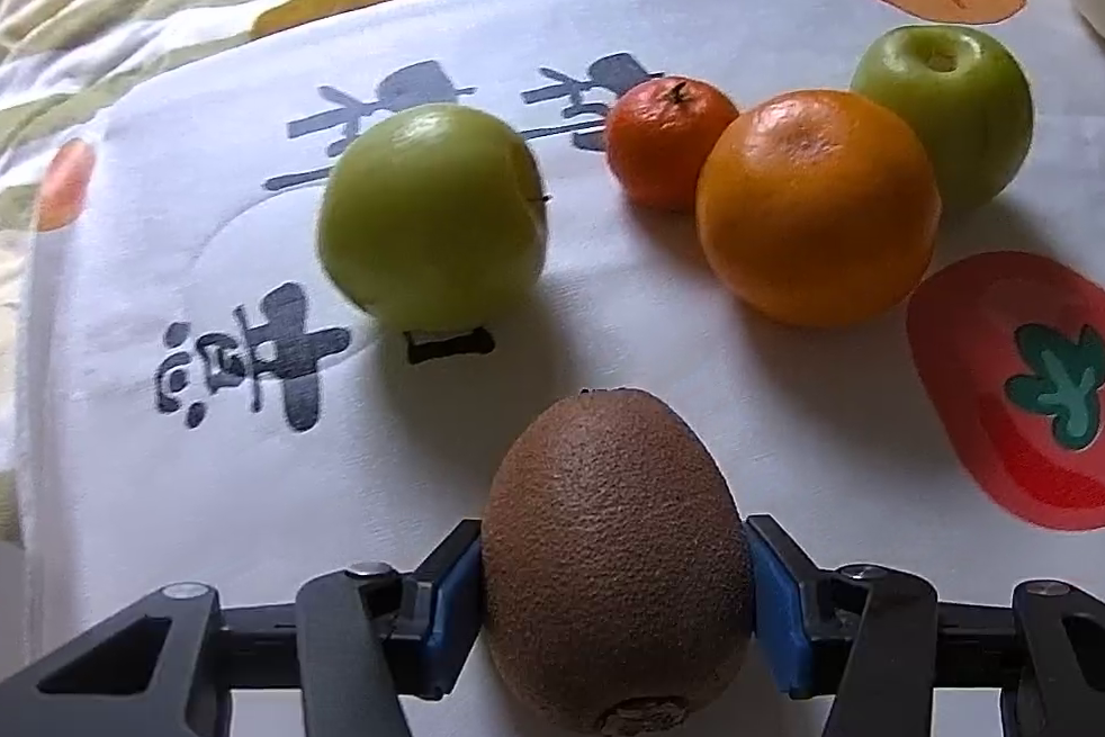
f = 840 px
Is the measured width of the green apple below 10 cm?
Options: Yes | No
Yes
The brown kiwi doesn't move, so does the small mandarin have to travel farther from the camera or closer to the camera to get to it?
Options: farther | closer
closer
Toward the small mandarin: must the green apple shift left or right in the frame?
Options: right | left
right
